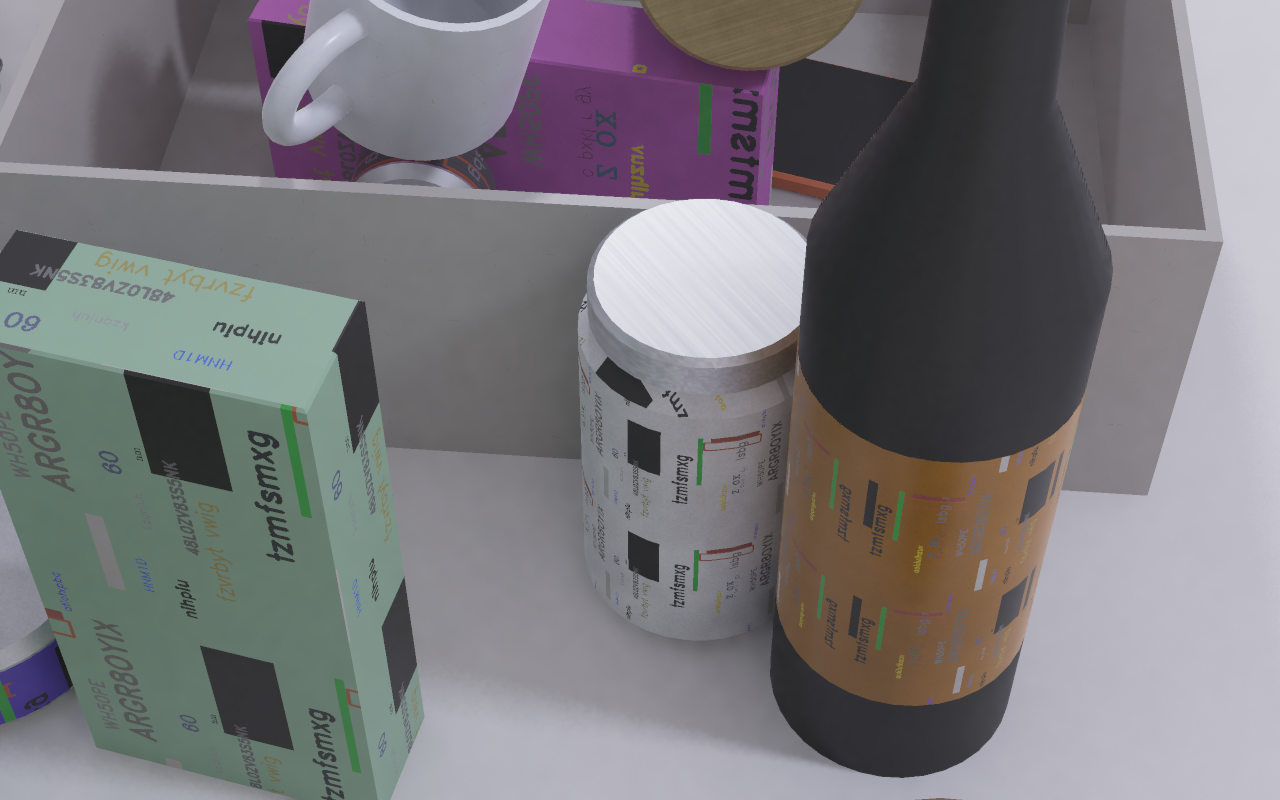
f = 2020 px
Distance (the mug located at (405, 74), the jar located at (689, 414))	6 inches.
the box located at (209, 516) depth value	20 inches.
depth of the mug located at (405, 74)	25 inches.
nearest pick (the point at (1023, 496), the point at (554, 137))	The point at (1023, 496).
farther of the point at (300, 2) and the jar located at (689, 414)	The point at (300, 2).
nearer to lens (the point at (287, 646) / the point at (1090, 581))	The point at (287, 646).
